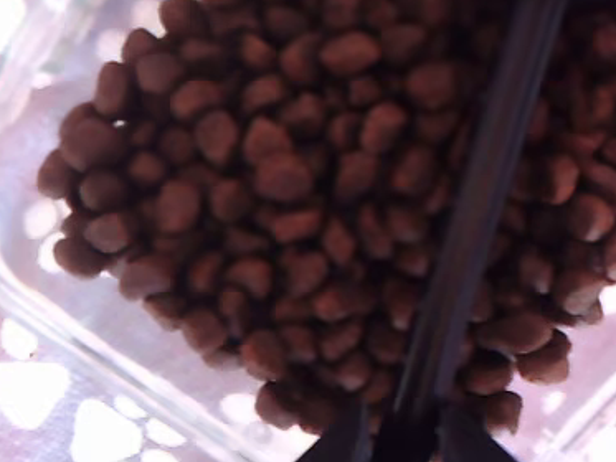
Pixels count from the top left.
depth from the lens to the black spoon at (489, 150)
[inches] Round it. Its depth is about 5 inches.
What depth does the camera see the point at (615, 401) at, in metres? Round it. I'd say 0.18 metres.
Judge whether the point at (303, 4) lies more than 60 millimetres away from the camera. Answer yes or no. Yes
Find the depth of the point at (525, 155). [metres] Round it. 0.14 metres, roughly.
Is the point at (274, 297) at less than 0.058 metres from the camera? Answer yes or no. No
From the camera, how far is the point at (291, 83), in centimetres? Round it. 14 centimetres, roughly.
